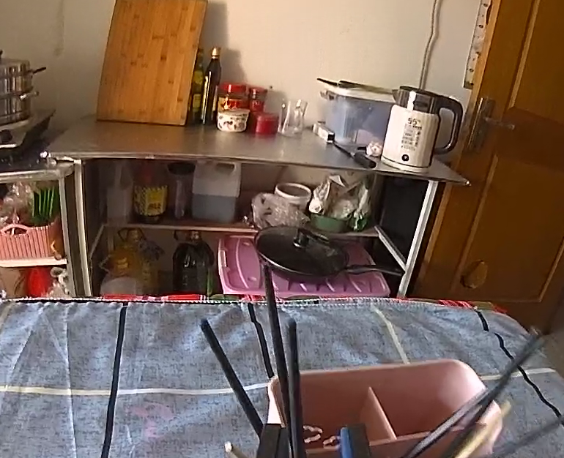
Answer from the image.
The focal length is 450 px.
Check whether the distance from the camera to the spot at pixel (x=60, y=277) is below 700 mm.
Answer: no
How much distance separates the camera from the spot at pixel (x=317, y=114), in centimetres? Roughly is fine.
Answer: 161 cm
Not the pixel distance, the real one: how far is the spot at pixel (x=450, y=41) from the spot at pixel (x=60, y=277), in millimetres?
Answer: 1633 mm
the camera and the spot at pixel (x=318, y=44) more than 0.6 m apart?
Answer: yes
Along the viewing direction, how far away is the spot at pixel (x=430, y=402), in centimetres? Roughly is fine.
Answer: 30 cm
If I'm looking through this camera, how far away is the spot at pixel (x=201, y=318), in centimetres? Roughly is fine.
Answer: 53 cm
